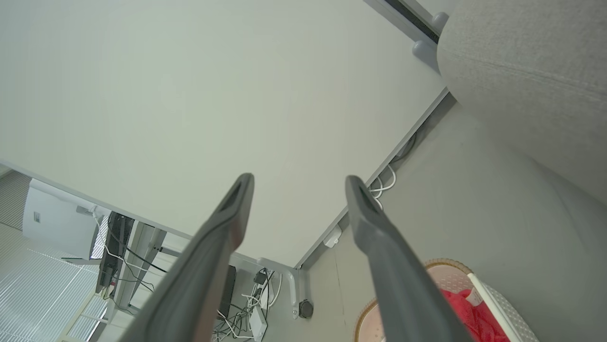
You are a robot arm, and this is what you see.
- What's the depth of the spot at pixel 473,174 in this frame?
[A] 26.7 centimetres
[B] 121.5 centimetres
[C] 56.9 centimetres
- C
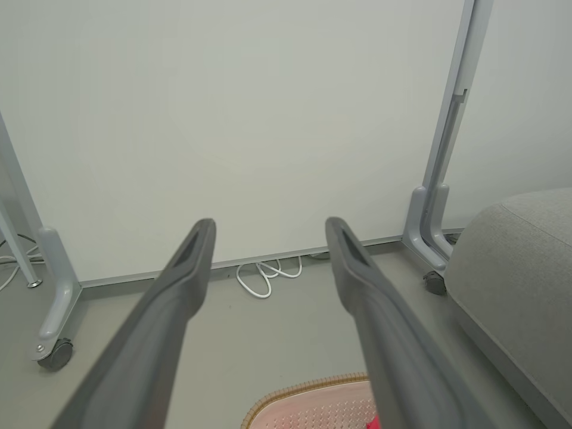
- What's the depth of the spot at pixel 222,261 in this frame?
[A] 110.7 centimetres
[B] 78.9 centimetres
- B
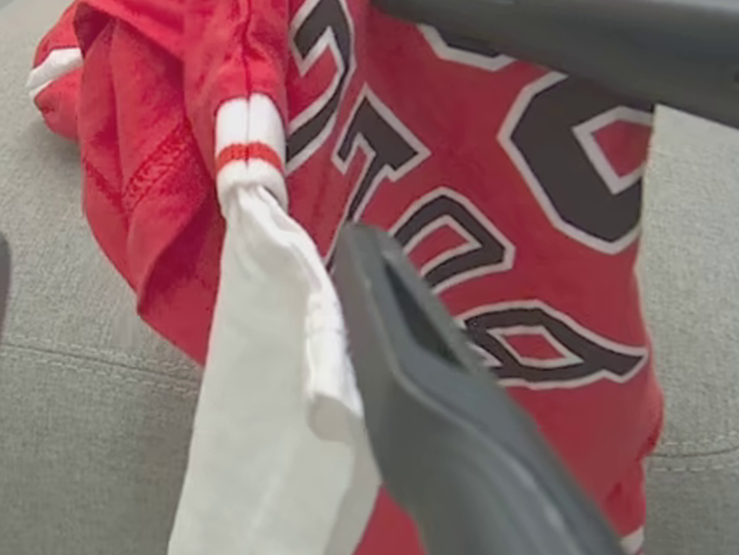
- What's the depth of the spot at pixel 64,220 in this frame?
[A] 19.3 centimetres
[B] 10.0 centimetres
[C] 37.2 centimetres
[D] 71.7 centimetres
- C
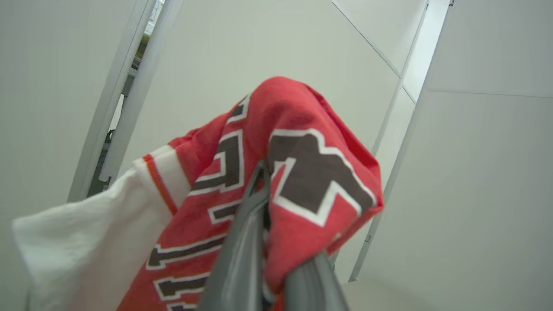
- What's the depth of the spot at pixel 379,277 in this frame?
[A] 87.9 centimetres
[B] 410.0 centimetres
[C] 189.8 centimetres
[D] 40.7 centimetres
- A
